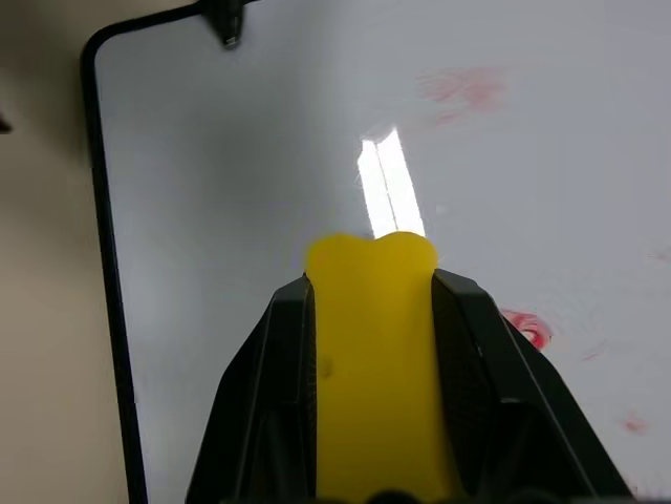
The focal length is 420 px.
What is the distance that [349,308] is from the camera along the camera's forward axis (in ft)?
0.293

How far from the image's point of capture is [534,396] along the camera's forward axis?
0.202 feet

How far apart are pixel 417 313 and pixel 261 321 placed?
0.034 metres

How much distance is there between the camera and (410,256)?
94 mm

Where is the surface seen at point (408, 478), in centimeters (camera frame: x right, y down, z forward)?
(1.4, 4.1, 7.5)

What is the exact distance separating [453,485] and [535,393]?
2.7 centimetres

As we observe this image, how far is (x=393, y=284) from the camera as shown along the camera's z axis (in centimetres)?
9.1

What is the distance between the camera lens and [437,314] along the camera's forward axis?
8.7 cm

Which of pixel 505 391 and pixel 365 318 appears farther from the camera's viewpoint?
pixel 365 318

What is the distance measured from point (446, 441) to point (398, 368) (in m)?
0.016

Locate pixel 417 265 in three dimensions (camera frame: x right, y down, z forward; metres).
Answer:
(0.020, 0.003, 0.093)

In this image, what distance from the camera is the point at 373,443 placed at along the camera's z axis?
7.7cm

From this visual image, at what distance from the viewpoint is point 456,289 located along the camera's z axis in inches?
3.21

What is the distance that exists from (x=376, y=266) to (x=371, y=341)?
1.7 centimetres

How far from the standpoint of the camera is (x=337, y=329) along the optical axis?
0.088 metres

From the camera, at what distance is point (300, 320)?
76 millimetres

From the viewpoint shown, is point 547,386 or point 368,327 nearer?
point 547,386

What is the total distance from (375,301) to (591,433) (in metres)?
0.044

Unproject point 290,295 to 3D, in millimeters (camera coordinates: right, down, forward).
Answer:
(-8, 9, 84)
